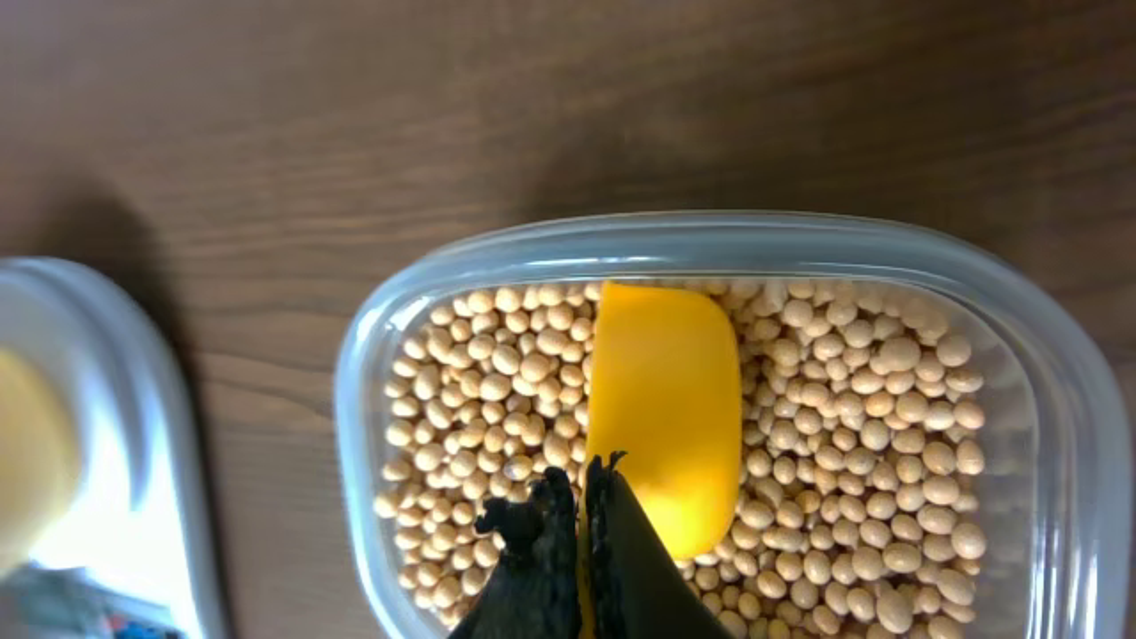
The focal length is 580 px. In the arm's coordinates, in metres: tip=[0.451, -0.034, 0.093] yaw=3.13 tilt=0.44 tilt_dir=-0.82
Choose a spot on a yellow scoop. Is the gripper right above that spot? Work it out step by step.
Yellow scoop: at (664, 405)
Going straight down, the gripper lands at: (659, 386)
Offset right in the image ≈ 0.012 m
Offset up in the image ≈ 0.014 m, after correcting for the viewing angle (in raw pixels, the point is below the landing spot)
Image right, in the arm's axes = (cos(yaw), sin(yaw)) = (cos(3.13), sin(3.13)) = (-1.000, 0.012)
Image up, in the arm's axes = (-sin(yaw), cos(yaw)) = (-0.012, -1.000)
Move = offset right × image right + offset up × image up = 0.012 × (-1.000, 0.012) + 0.014 × (-0.012, -1.000) = (-0.012, -0.014) m
Goal = tip + move = (0.451, -0.034) + (-0.012, -0.014) = (0.439, -0.048) m
Distance to move = √((-0.012)² + (-0.014)²) = 0.018 m
Lined up (within 0.02 m)? 0.018 < 0.02, so yes
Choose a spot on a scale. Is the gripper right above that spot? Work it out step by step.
Scale: at (116, 579)
Going straight down, the gripper lands at: (659, 386)
Offset right in the image ≈ -0.265 m
Offset up in the image ≈ -0.117 m
Image right, in the arm's axes = (cos(yaw), sin(yaw)) = (cos(3.13), sin(3.13)) = (-1.000, 0.012)
Image up, in the arm's axes = (-sin(yaw), cos(yaw)) = (-0.012, -1.000)
Move = offset right × image right + offset up × image up = -0.265 × (-1.000, 0.012) + (-0.117) × (-0.012, -1.000) = (0.266, 0.114) m
Goal = tip + move = (0.451, -0.034) + (0.266, 0.114) = (0.717, 0.080) m
Distance to move = √(0.266² + 0.114²) = 0.289 m
Lined up (within 0.02 m)? 0.289 ≥ 0.02, so no
